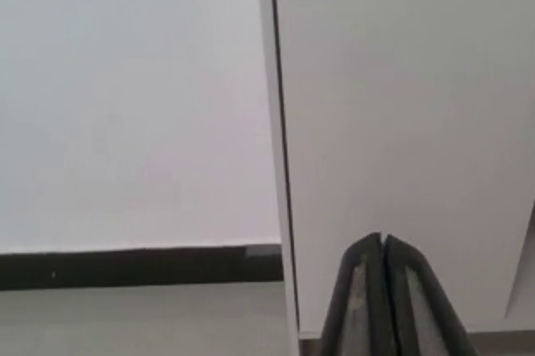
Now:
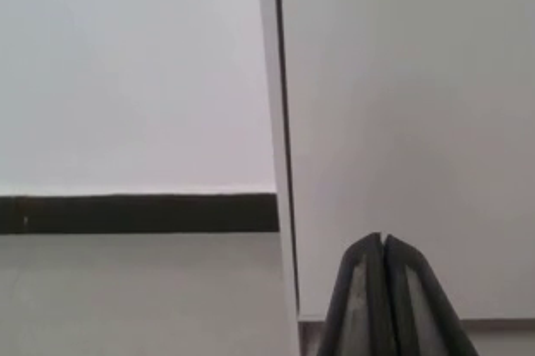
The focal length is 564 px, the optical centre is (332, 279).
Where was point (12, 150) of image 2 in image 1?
[47, 211]
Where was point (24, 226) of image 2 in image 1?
[53, 279]
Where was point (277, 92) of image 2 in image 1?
[278, 134]
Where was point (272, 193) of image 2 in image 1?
[274, 240]
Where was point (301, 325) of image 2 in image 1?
[302, 344]
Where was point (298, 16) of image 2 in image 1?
[293, 76]
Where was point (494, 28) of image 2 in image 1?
[441, 80]
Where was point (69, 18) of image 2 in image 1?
[103, 97]
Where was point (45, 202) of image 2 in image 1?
[73, 257]
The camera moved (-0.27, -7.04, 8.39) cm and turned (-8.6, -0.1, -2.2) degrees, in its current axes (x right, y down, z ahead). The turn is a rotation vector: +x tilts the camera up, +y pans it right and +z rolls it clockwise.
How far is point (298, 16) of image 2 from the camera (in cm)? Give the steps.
Same point in image 1: (293, 76)
Lens distortion: small
Corrected for the turn = (293, 76) rotated by (8.6, 0.1, 2.2) degrees = (301, -27)
Disparity in y = -27 - 16 = -43 px
Pixels from centre = -27 - 279 = -306 px
Depth = (focal length × move down - pixels from centre × move ahead) / disparity = (564 × (-7.04) - (-306) × 8.39) / (-43) = (-3970.56 - (-2567.34)) / (-43) = -1403.22 / (-43) = 32.6 cm
